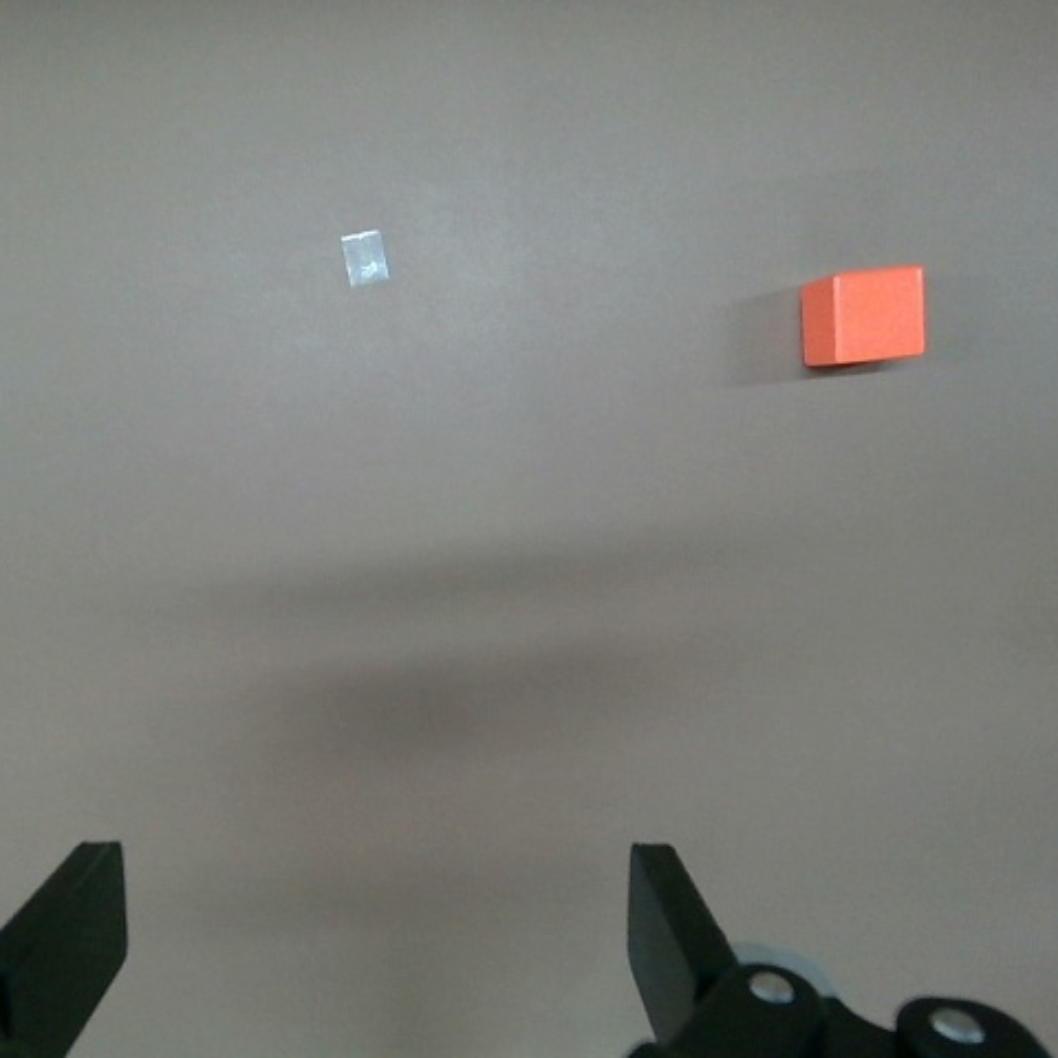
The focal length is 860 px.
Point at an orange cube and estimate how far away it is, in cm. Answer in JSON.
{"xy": [860, 318], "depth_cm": 48.1}
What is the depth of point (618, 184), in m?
0.509
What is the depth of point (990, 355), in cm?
52.1
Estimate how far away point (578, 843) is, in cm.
57.9
